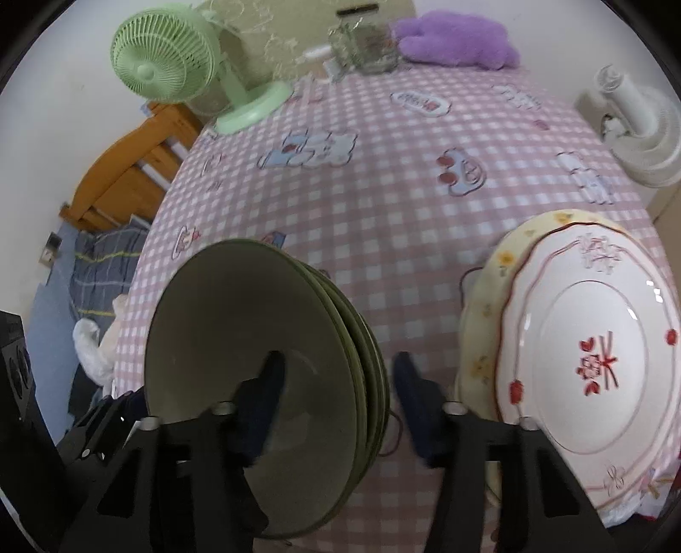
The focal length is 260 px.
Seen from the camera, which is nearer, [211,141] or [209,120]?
[211,141]

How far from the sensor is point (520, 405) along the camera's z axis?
0.095 meters

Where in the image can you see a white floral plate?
[596, 362]

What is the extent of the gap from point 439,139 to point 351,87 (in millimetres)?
211

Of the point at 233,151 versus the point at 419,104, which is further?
the point at 233,151

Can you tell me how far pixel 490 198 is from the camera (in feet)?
0.625

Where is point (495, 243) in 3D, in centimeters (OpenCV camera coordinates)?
(12.3, -3.8, 17.6)

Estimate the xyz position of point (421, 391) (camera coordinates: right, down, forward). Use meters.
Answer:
(0.031, 0.037, 0.089)

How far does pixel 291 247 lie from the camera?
233 mm

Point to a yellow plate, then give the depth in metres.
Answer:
(484, 298), 0.127 metres

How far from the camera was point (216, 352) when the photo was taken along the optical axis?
5.36 inches

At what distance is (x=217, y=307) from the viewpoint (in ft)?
0.430

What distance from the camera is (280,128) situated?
33.1 centimetres

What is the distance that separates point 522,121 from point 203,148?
524mm

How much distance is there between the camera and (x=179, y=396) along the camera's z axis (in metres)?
0.119

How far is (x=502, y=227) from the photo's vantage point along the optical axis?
0.586 ft

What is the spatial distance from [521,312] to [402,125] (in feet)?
0.830

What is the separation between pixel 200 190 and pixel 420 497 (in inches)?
17.23

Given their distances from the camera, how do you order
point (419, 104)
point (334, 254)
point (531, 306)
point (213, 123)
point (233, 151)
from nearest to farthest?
point (531, 306)
point (334, 254)
point (419, 104)
point (233, 151)
point (213, 123)
